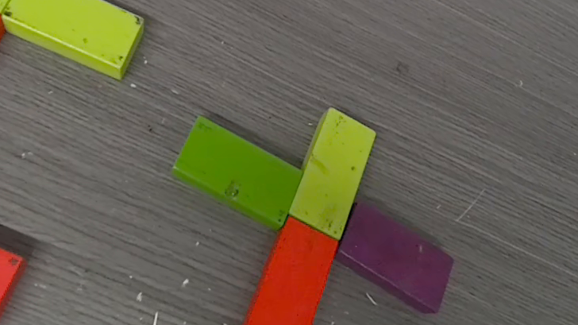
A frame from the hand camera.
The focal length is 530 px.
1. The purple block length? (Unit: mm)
~59 millimetres
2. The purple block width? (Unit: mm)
~31 millimetres
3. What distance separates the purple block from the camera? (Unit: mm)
~267 millimetres
